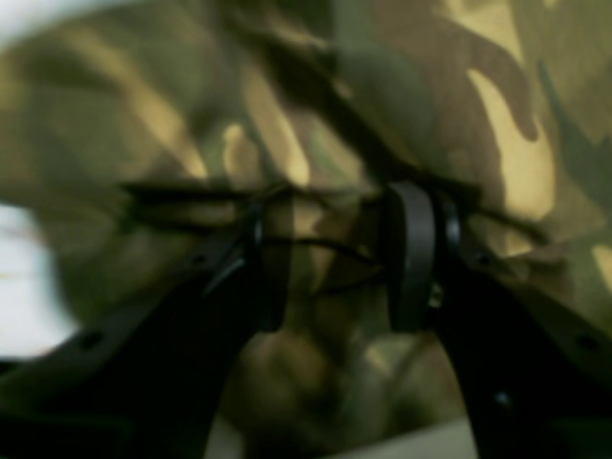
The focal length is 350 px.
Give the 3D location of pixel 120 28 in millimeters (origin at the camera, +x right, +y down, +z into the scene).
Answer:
(-57, -62, 115)

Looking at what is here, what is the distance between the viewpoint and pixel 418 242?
0.085 m

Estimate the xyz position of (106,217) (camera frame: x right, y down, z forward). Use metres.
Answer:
(-0.068, -0.004, 0.129)

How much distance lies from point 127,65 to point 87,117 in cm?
2.1

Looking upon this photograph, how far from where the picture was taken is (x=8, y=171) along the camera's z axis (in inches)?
5.06

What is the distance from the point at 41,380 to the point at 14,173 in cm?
10.0

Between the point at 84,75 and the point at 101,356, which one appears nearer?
the point at 101,356

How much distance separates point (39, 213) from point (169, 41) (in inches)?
2.98

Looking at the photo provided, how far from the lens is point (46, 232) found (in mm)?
135

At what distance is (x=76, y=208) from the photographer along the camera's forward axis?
12.9cm

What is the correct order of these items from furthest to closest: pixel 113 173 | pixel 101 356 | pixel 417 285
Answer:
pixel 113 173
pixel 417 285
pixel 101 356

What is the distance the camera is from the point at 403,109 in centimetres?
10.2

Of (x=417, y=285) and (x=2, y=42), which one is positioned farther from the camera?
(x=2, y=42)

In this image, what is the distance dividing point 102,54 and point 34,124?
0.033 m

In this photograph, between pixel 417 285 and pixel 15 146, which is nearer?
pixel 417 285

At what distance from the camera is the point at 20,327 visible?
6.48 inches

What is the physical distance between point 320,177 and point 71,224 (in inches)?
3.54

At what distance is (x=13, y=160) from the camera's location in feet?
0.416

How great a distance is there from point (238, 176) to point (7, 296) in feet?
0.395

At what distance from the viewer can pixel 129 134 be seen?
119 millimetres

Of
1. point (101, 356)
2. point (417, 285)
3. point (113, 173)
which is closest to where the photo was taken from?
point (101, 356)

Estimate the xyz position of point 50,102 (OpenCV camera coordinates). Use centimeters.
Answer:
(-8.1, -4.1, 12.1)

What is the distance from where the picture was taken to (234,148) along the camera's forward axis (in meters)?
0.116
